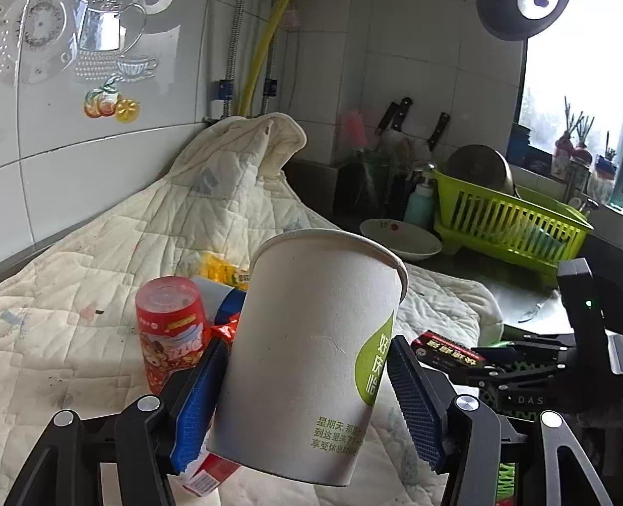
From this vantage point, how far off is the spot at column 422, row 204, in metres? Digits only.
0.735
From this vantage point, how far off is the yellow hose at column 267, row 34, in metres? Digits only.
0.493
From this vantage point, how far off is the green dish rack at column 512, row 219, in metres? Digits only.
0.575
From this vantage point, how far off is the bowl at column 401, row 238, in metres? Digits only.
0.699
From this vantage point, how far off is the spot at column 300, row 66, in metres? Digits only.
0.692
